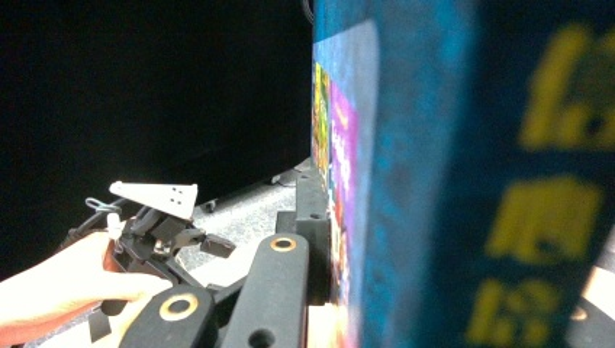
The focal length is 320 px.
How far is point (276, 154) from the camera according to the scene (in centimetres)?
167.1

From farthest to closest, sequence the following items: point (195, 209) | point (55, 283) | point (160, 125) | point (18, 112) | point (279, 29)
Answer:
point (195, 209), point (279, 29), point (160, 125), point (18, 112), point (55, 283)

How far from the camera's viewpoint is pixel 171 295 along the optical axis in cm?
6.5

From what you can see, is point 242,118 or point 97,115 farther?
point 242,118

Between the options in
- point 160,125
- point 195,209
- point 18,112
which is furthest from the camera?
point 195,209

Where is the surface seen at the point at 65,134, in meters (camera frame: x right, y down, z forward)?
(-0.783, -0.129, 1.018)

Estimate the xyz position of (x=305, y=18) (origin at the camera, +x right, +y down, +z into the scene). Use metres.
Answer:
(-0.005, -0.699, 1.410)

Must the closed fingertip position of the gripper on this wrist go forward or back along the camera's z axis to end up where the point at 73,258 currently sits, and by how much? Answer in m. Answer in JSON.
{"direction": "forward", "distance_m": 0.185}

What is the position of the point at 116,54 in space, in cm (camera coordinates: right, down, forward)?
(-61.9, -39.0, 102.0)

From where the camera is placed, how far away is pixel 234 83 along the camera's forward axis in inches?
52.57

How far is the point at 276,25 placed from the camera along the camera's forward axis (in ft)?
4.396

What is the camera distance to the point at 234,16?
121.6 centimetres

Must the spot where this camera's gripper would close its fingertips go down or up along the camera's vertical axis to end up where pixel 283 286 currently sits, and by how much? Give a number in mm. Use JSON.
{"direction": "down", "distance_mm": 17}

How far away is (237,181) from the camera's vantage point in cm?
158.3

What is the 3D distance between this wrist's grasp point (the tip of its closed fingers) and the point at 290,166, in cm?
167.9

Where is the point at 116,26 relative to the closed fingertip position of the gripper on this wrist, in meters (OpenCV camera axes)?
(-0.611, -0.473, 0.879)

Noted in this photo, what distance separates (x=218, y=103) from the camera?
133.0 centimetres

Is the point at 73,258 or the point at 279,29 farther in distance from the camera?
the point at 279,29

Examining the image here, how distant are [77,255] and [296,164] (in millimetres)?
1535

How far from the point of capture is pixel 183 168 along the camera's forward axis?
134.8cm

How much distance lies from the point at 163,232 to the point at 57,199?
1035 millimetres

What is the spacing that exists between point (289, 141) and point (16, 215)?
1129mm

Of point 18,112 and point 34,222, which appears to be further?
point 34,222

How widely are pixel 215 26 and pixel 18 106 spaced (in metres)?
0.673

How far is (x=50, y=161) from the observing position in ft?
3.345

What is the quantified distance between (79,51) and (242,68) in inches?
22.59

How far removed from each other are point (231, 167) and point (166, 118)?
1.314 feet
